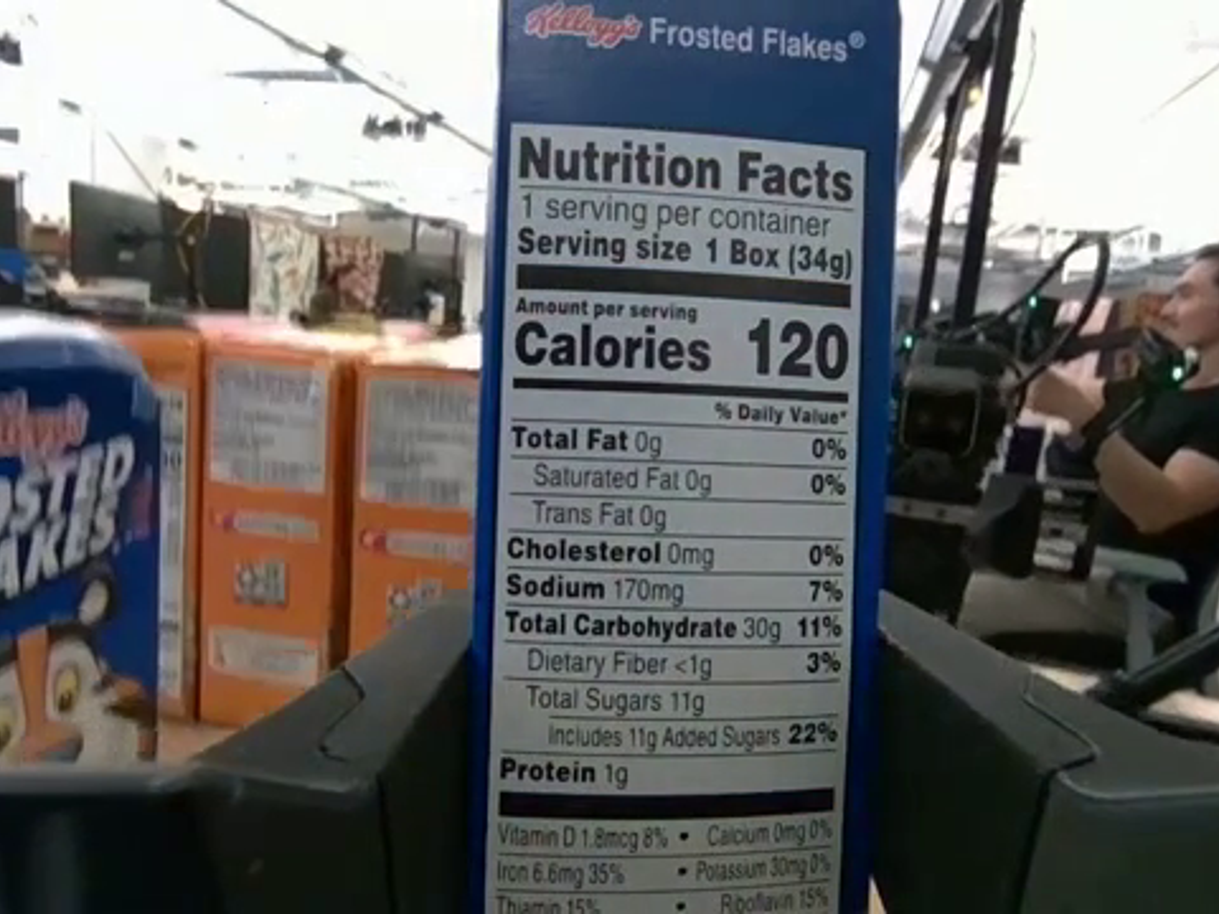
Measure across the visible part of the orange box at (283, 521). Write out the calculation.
Actual size ≈ 4.4 cm
Opposite edges: (203, 521), (347, 521)
Size in pixels = 347 − 203 = 144 px
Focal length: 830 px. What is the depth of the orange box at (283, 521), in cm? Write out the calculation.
Distance = focal length × actual size ÷ size in pixels = 830 × 4.4 ÷ 144 = 25.4 cm
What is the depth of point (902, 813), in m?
0.079
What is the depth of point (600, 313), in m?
0.079
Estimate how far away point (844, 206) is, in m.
0.081
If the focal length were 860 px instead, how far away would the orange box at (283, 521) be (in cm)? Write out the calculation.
Distance = focal length × actual size ÷ size in pixels = 860 × 4.4 ÷ 144 = 26.3 cm
